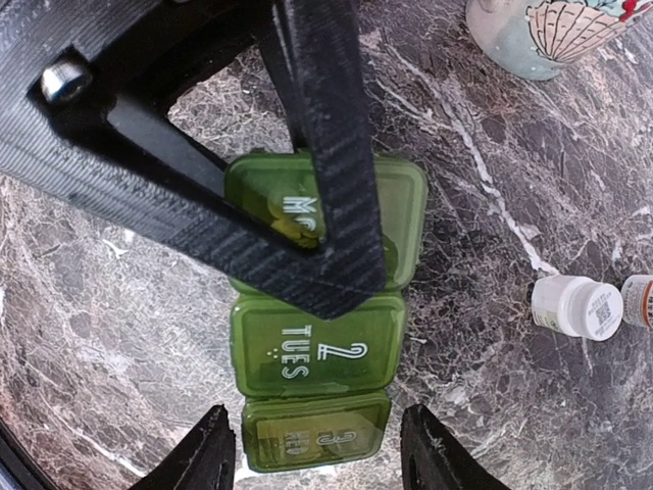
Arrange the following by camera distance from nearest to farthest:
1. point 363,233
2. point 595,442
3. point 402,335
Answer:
point 363,233 < point 402,335 < point 595,442

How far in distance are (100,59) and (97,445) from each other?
0.734 ft

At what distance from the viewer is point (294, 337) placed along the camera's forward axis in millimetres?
74

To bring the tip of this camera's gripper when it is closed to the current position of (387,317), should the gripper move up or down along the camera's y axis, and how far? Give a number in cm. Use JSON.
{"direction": "up", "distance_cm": 3.5}

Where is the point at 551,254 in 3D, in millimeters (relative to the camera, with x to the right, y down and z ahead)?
(131, 5, 166)

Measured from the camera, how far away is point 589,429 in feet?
0.53

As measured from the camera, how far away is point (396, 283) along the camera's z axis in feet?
0.25

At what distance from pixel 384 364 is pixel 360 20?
183mm

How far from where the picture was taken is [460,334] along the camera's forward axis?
0.540 ft

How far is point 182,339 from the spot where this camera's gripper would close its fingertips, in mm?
100

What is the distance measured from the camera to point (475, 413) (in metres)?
0.16

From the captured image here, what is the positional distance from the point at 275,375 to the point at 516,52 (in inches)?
7.59

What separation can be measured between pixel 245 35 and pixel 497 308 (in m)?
0.17

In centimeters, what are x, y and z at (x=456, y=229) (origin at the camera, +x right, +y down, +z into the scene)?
(7.0, -0.8, 16.7)

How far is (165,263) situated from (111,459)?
133 mm

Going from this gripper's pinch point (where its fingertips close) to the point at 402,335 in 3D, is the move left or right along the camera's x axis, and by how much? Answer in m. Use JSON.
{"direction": "right", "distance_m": 0.020}

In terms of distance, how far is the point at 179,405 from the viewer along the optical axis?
0.539 ft

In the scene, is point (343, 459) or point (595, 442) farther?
point (595, 442)

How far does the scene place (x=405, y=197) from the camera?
69 mm

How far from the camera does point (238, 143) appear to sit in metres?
0.17

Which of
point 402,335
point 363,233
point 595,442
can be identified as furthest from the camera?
point 595,442

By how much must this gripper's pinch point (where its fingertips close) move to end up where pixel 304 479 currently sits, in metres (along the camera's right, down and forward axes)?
(-0.007, 0.075, 0.068)

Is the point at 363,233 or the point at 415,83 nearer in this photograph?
the point at 363,233

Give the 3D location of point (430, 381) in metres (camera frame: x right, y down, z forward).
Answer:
(0.058, 0.069, 0.164)

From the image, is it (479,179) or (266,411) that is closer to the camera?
(266,411)

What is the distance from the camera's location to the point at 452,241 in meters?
0.17

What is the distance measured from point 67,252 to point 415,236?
192mm
